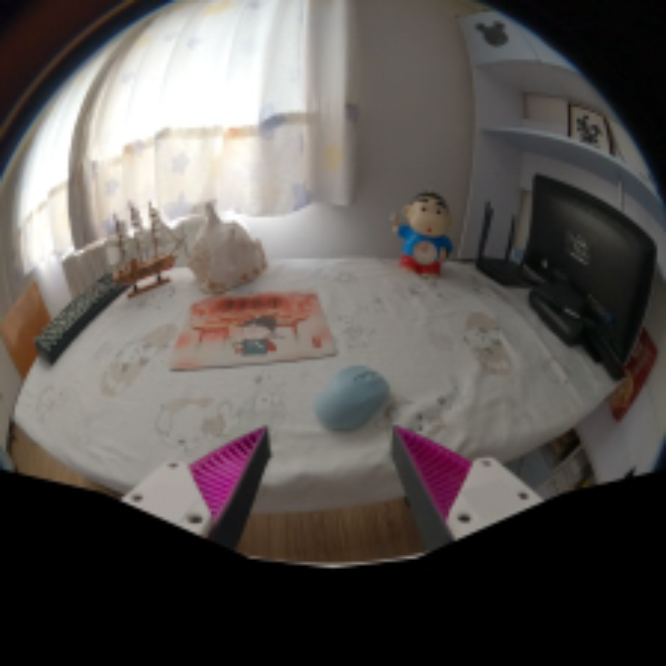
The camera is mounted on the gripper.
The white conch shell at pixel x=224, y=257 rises 5 inches from the tabletop.
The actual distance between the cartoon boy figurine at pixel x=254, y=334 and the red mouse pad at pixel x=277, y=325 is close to 2 inches.
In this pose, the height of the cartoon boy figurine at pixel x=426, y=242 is 8 inches.
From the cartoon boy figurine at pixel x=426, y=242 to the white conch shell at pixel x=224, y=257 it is 18 inches.
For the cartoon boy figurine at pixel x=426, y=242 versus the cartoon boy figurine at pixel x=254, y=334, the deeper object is the cartoon boy figurine at pixel x=426, y=242.
